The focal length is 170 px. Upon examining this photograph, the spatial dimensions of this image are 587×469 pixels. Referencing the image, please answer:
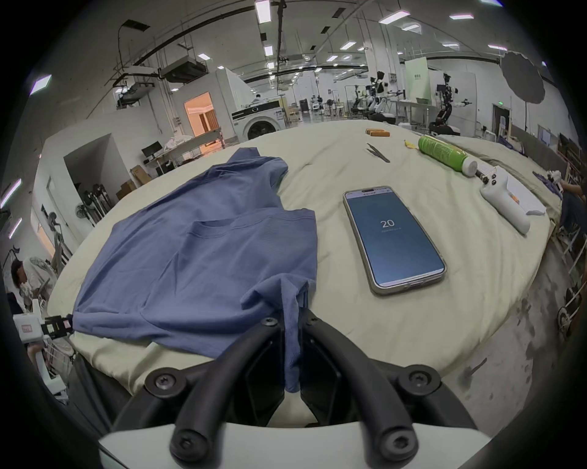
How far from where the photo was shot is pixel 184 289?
13.3 cm

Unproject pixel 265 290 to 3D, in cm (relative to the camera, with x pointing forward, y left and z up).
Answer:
(10.5, 1.8, -3.5)

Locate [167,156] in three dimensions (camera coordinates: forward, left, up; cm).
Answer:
(174.7, 166.2, 104.0)

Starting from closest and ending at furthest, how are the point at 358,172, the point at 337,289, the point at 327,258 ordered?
the point at 337,289, the point at 327,258, the point at 358,172

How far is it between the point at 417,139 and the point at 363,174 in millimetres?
431

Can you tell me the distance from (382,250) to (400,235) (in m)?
0.030

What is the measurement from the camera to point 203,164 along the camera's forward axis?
2.355ft

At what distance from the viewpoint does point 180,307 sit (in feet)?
0.385

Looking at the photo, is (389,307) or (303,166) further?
(303,166)

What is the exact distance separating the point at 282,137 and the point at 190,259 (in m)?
0.736

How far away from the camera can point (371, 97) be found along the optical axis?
3998 mm

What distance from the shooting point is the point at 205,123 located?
5.427 meters

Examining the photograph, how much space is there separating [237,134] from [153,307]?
2190 mm

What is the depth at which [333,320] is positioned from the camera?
0.123 m

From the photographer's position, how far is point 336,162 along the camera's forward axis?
1.133ft

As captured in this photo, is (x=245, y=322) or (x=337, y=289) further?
(x=337, y=289)

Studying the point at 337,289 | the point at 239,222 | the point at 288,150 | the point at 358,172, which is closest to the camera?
the point at 337,289

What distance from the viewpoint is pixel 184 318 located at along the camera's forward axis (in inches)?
4.16

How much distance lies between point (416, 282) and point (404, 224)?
72 mm

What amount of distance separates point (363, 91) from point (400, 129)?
27.769 feet

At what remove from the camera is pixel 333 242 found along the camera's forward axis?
0.181 m

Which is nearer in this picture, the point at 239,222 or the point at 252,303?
the point at 252,303

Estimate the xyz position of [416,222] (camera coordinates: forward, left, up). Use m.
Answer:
(0.163, -0.137, 0.014)
